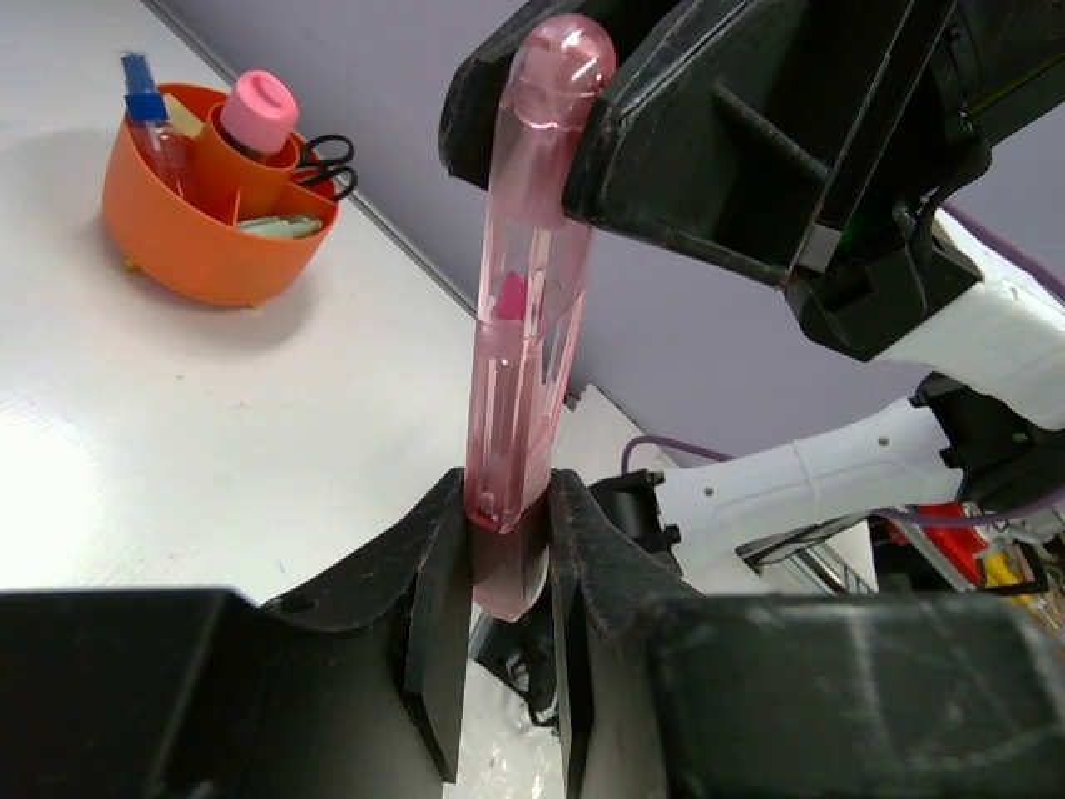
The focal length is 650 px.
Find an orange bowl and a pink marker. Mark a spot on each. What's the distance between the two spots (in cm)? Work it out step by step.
Orange bowl: at (182, 225), depth ≈ 41.7 cm
Pink marker: at (260, 114), depth ≈ 41.4 cm
Gap across the image ≈ 8.8 cm
Depth gap = 41.7 − 41.4 = 0.3 cm
Straight-line distance = √(gap across the image² + depth gap²) = √(8.8² + 0.3²) = 8.8 cm
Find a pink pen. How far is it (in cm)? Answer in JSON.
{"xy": [526, 315], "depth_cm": 10.0}
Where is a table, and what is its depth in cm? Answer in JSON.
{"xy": [202, 435], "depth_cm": 43.4}
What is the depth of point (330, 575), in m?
0.082
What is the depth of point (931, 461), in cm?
40.8
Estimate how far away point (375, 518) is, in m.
0.490
